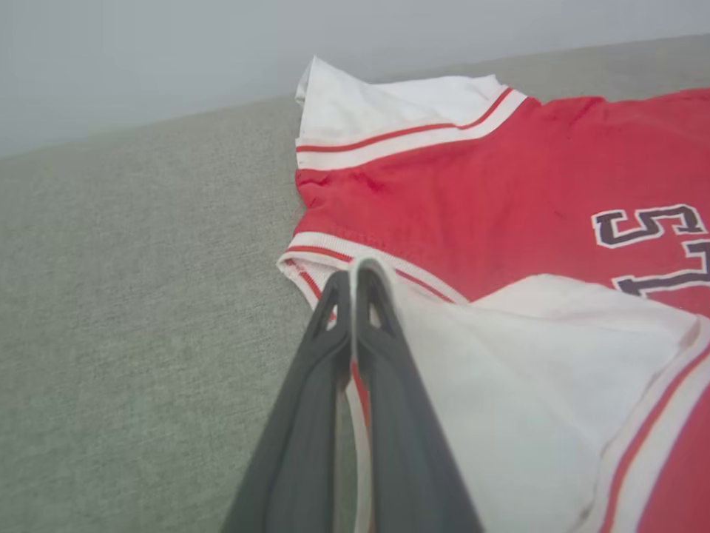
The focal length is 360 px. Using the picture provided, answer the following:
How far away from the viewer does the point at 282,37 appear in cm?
40.8

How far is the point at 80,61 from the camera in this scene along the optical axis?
1.219 ft

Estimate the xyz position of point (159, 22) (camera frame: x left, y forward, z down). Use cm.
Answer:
(20.2, 36.5, -25.2)

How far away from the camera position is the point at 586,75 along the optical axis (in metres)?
0.303

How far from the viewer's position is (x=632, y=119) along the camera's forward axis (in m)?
0.240

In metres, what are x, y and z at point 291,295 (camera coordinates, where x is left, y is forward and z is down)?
(0.030, 0.172, 0.014)

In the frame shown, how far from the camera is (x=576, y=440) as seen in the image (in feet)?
0.398

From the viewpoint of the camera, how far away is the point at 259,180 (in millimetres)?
226

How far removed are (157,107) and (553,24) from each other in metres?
0.552

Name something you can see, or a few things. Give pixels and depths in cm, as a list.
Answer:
- shirt [528,200]: 19.8 cm

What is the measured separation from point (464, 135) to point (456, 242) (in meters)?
0.079

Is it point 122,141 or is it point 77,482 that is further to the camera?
point 122,141

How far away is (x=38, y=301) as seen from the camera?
0.177 meters

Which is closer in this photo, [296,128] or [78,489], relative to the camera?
[78,489]

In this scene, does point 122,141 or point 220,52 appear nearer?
point 122,141

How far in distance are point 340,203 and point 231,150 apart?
0.106 m

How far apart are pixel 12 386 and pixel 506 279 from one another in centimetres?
22.1

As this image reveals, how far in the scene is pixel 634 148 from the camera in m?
0.225
